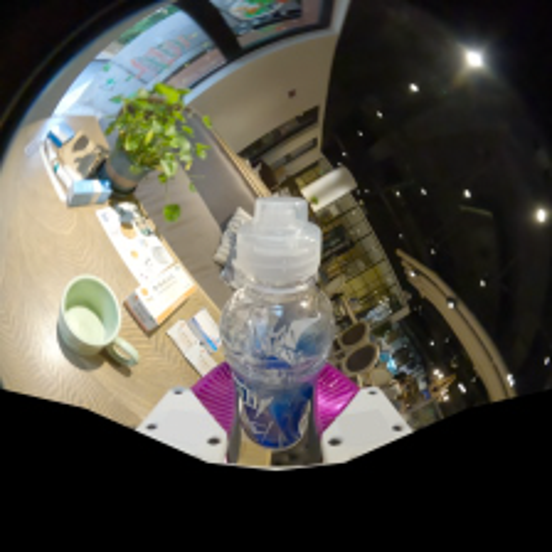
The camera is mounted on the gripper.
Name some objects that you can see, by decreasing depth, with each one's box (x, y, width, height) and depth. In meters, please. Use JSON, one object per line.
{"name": "white cylindrical lampshade", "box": [301, 168, 56, 44], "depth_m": 4.873}
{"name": "gray sofa", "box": [136, 118, 120, 190], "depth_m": 1.337}
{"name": "gray cushion", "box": [190, 116, 66, 116], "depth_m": 1.305}
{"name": "gray cushion", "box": [136, 170, 96, 138], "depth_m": 1.088}
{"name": "white card", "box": [168, 320, 49, 55], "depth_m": 0.421}
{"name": "green potted plant", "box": [101, 84, 108, 138], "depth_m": 0.320}

